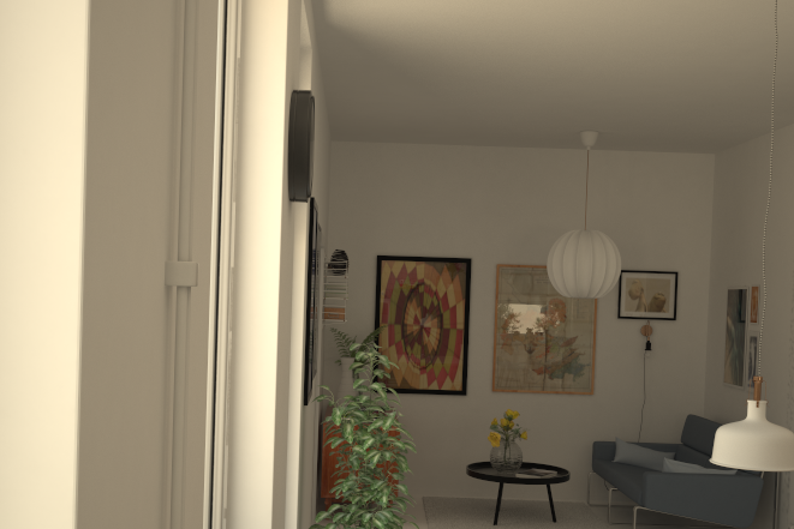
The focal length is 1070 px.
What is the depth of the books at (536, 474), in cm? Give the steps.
Edge pixels: (514, 475), (558, 475)
Real span ≈ 31.6 cm
Span in pixels = 558 − 514 = 44 px
Depth = focal length × real span / span in pixels = 1070 × 31.6 / 44 = 768.5 cm
